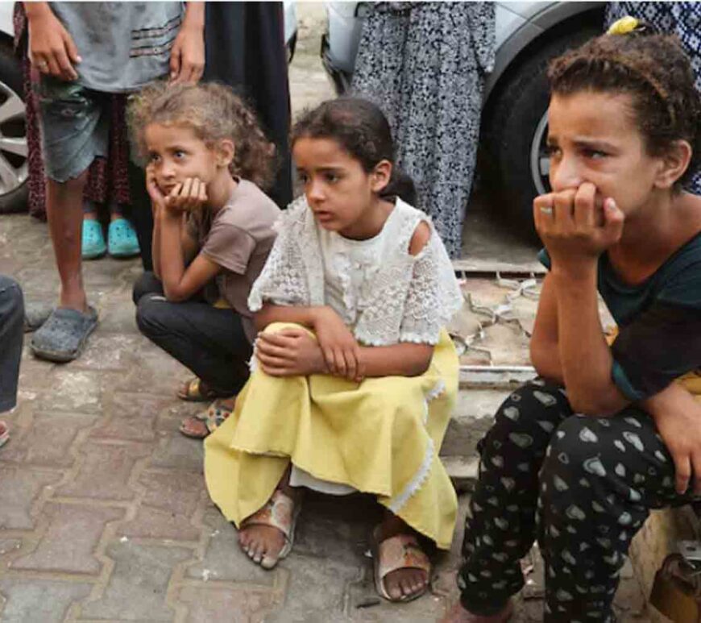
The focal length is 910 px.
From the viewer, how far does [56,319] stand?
344 centimetres

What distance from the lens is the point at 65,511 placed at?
8.45 ft

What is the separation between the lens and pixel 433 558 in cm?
245

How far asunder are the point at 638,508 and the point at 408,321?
83 cm

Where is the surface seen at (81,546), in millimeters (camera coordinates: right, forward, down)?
(-723, 2439, 633)

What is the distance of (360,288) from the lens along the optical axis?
7.95 ft

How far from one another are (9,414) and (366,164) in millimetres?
1570

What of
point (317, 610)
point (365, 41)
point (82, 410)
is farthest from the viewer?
point (365, 41)

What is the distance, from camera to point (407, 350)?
2.37 metres

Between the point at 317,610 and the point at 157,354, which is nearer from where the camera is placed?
the point at 317,610

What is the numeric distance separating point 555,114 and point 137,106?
66.6 inches

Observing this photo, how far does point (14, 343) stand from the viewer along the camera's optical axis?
2658mm

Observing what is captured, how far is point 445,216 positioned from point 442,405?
178 centimetres

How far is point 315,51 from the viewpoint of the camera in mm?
7473

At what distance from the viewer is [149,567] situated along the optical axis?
2.38 meters

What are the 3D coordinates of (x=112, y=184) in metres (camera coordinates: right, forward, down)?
(-1.13, 4.29, -0.60)

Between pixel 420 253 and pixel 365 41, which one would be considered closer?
pixel 420 253

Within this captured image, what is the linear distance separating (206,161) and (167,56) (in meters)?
0.72

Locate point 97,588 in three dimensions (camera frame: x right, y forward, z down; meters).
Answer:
(-0.64, 2.30, 0.70)

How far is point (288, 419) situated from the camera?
2381mm

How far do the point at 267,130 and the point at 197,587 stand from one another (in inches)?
75.6

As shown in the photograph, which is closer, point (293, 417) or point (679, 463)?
point (679, 463)

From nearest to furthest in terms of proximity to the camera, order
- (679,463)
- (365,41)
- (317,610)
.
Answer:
(679,463)
(317,610)
(365,41)
